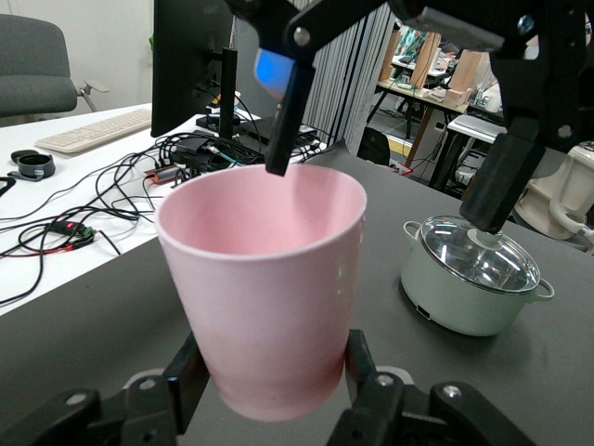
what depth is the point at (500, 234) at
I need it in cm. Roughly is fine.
68 cm
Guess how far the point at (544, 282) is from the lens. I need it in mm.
694 mm
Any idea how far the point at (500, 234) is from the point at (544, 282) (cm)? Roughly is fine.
14 cm
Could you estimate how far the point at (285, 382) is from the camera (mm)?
120 mm
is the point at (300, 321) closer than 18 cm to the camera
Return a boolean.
true
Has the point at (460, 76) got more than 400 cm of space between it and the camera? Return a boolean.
false
